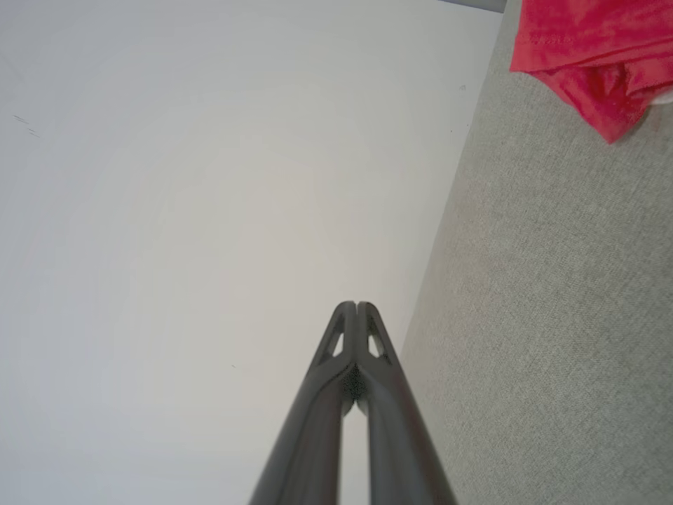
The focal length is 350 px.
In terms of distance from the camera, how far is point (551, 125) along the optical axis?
0.663 ft

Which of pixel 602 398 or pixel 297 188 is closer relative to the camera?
pixel 602 398

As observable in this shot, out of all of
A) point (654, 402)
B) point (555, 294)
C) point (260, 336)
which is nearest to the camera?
point (654, 402)

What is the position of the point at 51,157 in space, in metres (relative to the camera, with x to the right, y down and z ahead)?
(-0.440, -0.147, 0.540)

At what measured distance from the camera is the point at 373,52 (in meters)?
0.502

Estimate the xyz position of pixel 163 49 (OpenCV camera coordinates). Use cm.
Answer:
(-24.1, -28.3, 48.3)

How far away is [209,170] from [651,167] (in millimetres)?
549

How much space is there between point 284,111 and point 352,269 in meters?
0.288

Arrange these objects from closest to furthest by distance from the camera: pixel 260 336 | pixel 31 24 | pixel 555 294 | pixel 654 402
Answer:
pixel 654 402 → pixel 555 294 → pixel 31 24 → pixel 260 336

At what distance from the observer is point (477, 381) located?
0.837 ft

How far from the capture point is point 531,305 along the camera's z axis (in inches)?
7.96

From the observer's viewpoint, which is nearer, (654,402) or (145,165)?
(654,402)

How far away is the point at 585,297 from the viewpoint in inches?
6.45

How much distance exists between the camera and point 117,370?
28.00 inches

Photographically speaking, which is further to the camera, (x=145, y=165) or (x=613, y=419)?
(x=145, y=165)

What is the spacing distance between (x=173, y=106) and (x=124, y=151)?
0.106 metres

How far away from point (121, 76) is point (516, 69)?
53.5 cm

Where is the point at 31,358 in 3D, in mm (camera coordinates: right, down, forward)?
(-602, 209, 691)

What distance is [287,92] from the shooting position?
1.701 ft

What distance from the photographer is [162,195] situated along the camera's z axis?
1.876ft

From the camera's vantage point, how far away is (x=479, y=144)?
308 millimetres

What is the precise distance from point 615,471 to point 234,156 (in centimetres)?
55.7

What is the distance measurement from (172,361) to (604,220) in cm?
75.3
